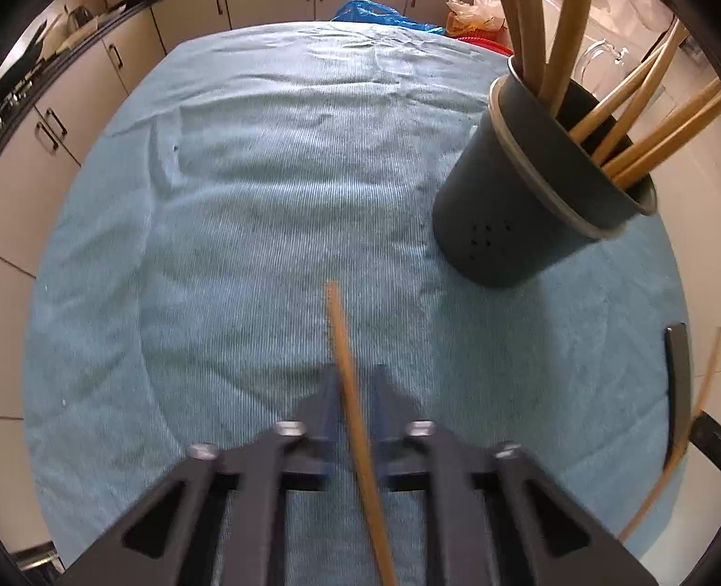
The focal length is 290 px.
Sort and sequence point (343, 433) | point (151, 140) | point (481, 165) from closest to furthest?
point (481, 165) < point (343, 433) < point (151, 140)

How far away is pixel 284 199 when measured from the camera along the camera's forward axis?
15.2 centimetres

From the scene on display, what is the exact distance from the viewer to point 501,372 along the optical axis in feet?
0.443

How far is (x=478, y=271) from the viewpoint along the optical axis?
13.9 cm

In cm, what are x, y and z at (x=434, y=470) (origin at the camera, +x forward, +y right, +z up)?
(6.2, 1.9, -4.6)

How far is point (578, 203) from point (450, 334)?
89 millimetres

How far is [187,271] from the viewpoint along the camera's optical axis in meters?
0.133

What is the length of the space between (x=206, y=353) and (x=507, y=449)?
132 mm

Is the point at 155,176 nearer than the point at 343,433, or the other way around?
the point at 343,433

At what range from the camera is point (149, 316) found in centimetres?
12.3

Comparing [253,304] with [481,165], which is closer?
[481,165]

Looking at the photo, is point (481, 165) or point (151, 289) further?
point (151, 289)

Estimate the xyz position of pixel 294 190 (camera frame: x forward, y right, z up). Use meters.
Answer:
(0.155, -0.038, 0.060)

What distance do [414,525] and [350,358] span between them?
0.095 metres

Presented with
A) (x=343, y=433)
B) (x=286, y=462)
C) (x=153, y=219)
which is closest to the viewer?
(x=286, y=462)

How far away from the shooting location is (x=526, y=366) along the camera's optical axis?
0.451 ft

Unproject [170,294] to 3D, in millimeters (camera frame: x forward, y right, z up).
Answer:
(129, -102, 0)

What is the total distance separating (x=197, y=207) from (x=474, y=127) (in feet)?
0.710

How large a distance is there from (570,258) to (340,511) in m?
0.216

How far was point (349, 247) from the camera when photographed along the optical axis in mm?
147

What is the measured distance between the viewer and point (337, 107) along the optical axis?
0.601 feet

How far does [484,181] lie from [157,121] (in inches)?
10.36

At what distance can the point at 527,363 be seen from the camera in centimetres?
13.8
